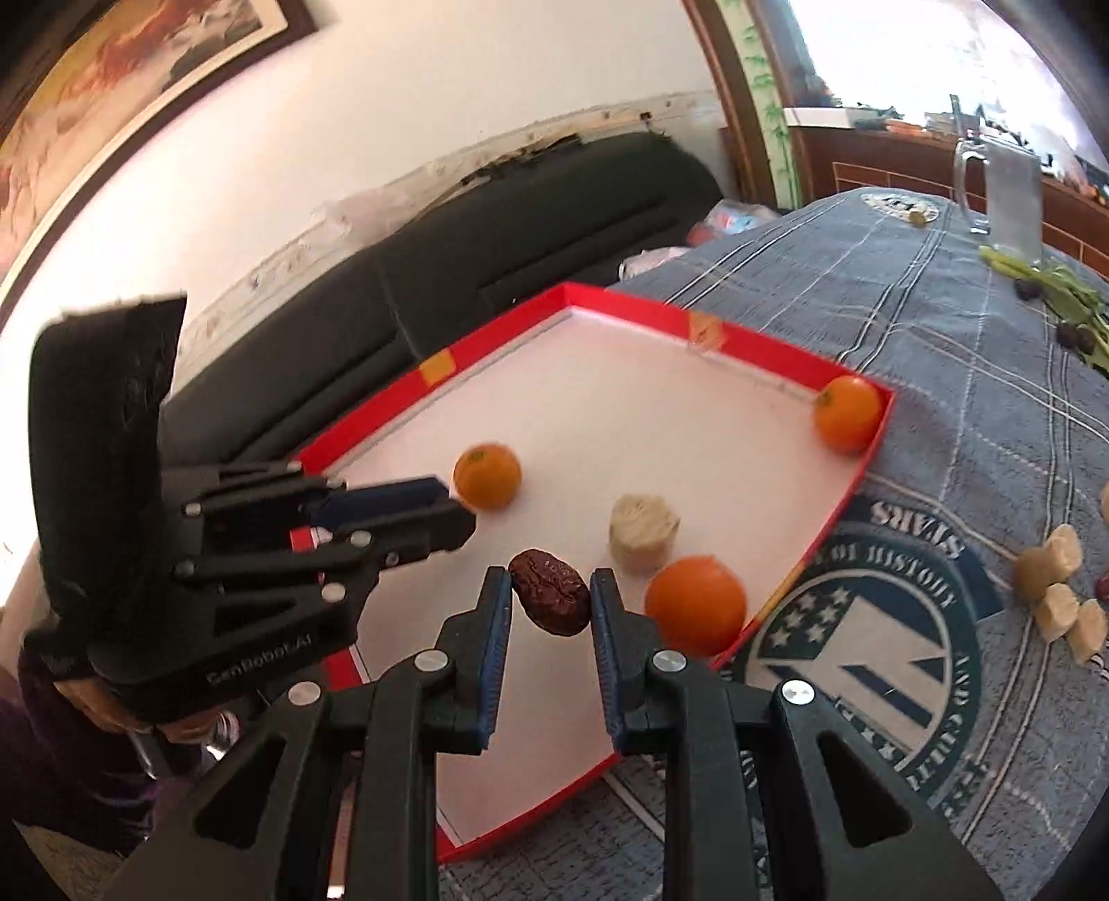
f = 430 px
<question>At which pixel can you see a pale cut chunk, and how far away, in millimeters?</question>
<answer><642, 533>, 145 millimeters</answer>
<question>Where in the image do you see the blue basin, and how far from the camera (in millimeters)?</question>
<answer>blue basin not visible</answer>
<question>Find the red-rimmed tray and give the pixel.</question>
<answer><707, 332></answer>
